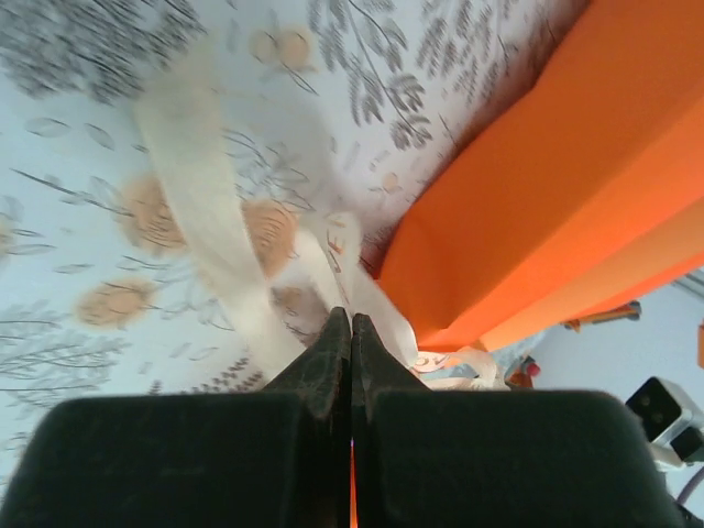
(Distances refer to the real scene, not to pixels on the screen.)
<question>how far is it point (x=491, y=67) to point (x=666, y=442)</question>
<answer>31.2 centimetres</answer>
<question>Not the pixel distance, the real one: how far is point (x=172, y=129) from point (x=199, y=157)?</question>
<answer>1.3 centimetres</answer>
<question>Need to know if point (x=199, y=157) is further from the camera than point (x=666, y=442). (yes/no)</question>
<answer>no</answer>
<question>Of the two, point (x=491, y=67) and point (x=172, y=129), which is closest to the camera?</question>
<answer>point (x=172, y=129)</answer>
